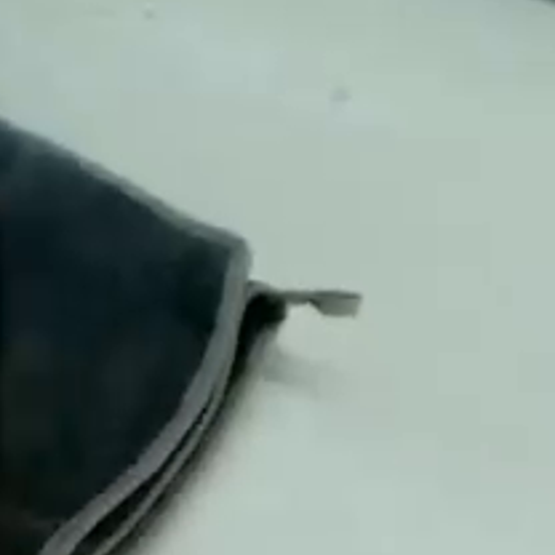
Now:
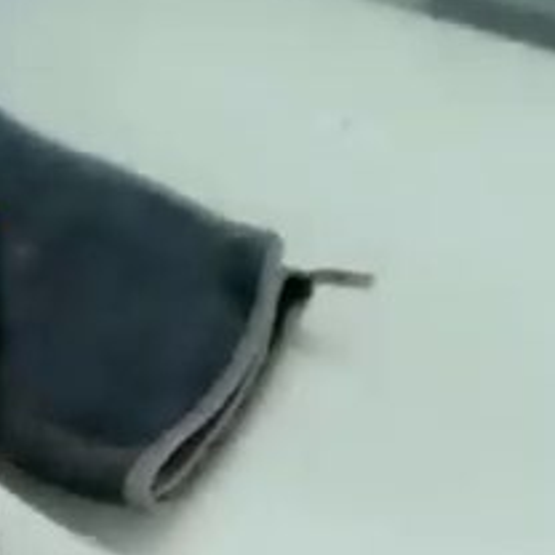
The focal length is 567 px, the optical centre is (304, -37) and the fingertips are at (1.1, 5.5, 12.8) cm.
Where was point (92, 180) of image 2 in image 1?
[39, 170]
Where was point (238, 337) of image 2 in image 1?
[190, 373]
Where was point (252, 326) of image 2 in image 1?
[210, 354]
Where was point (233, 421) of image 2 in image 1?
[181, 474]
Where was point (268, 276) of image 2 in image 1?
[231, 289]
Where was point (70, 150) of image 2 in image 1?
[18, 135]
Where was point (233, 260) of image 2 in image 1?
[190, 272]
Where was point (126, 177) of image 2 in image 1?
[78, 166]
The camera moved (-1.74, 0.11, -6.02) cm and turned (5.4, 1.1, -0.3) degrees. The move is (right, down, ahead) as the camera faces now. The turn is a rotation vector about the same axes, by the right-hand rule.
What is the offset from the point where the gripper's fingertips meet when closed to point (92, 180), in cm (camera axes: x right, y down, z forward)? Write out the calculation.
Same point in image 1: (39, 170)
Lens distortion: too large to triangulate
Depth ≈ 29.5 cm
Right of the camera ≈ -12.3 cm
Down from the camera ≈ 12.6 cm
Offset = (right, down, depth) - fingertips = (-12.3, 12.6, 29.5) - (1.1, 5.5, 12.8) = (-13.4, 7.1, 16.7) cm
Is that point where the fingertips would close? no
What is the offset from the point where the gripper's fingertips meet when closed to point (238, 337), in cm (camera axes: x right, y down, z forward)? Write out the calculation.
Same point in image 1: (190, 373)
Lens distortion: too large to triangulate
Depth ≈ 21.4 cm
Right of the camera ≈ -3.0 cm
Down from the camera ≈ 16.9 cm
Offset = (right, down, depth) - fingertips = (-3.0, 16.9, 21.4) - (1.1, 5.5, 12.8) = (-4.1, 11.4, 8.6) cm
Is that point where the fingertips would close? no
